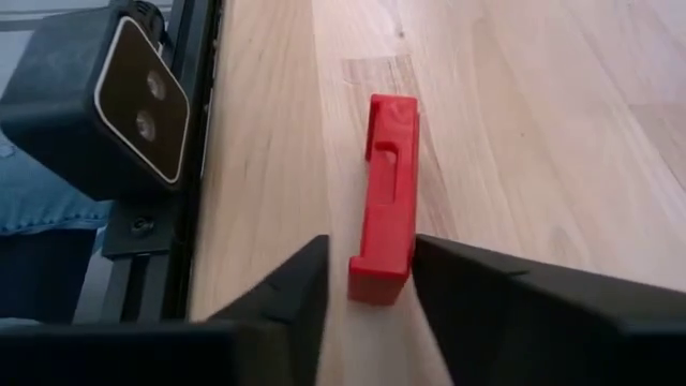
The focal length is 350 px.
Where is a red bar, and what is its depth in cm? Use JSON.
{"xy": [379, 268], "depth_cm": 9.1}
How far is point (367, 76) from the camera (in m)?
0.169
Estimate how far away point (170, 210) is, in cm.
12.5
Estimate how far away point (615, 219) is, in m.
0.132
